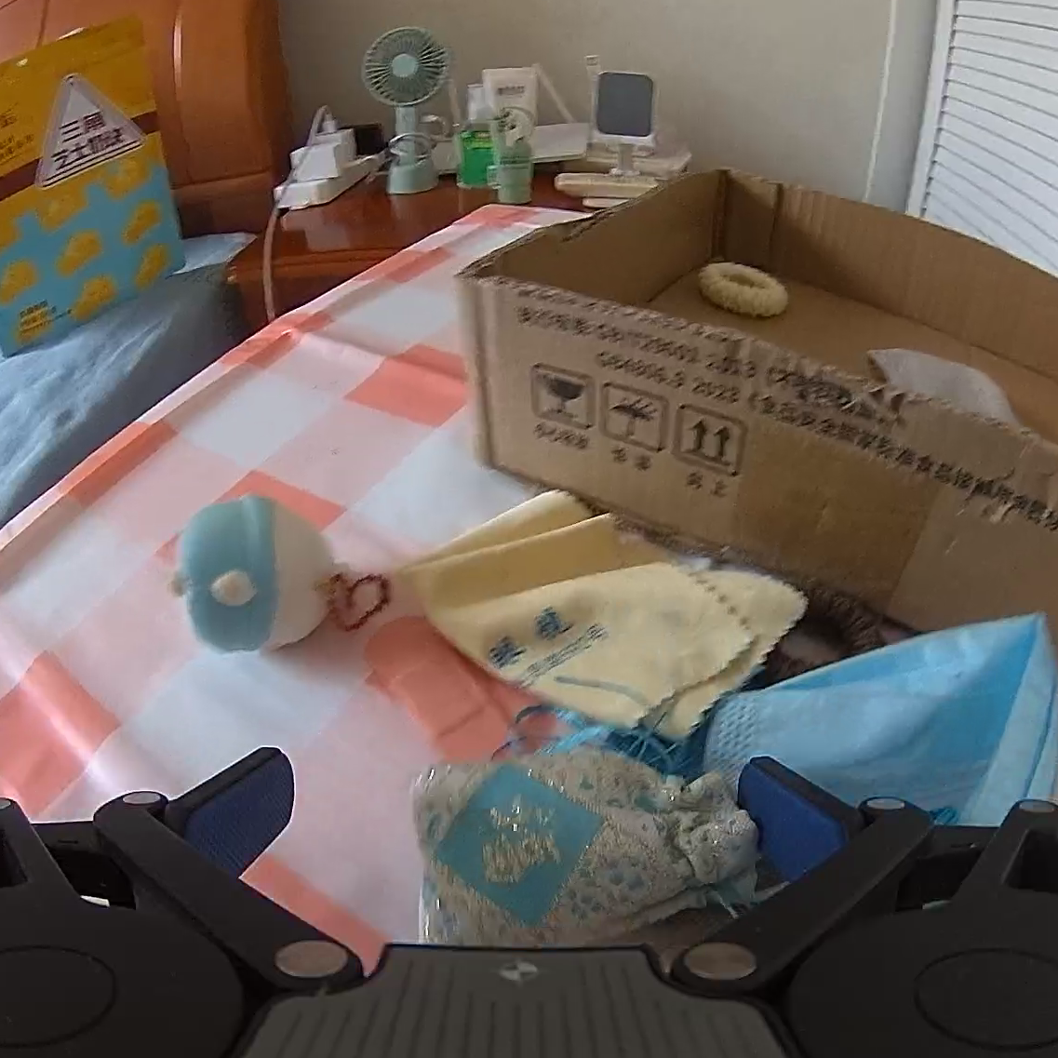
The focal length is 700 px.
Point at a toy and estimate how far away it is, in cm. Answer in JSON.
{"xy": [260, 579], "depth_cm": 17.8}
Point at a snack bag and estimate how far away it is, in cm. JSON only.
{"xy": [47, 154], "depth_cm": 46.1}
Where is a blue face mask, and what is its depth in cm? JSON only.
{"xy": [947, 722], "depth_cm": 13.7}
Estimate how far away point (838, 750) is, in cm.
14.8
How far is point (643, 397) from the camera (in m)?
0.195
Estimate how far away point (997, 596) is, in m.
0.165
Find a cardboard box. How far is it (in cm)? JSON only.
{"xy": [704, 423], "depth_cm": 18.9}
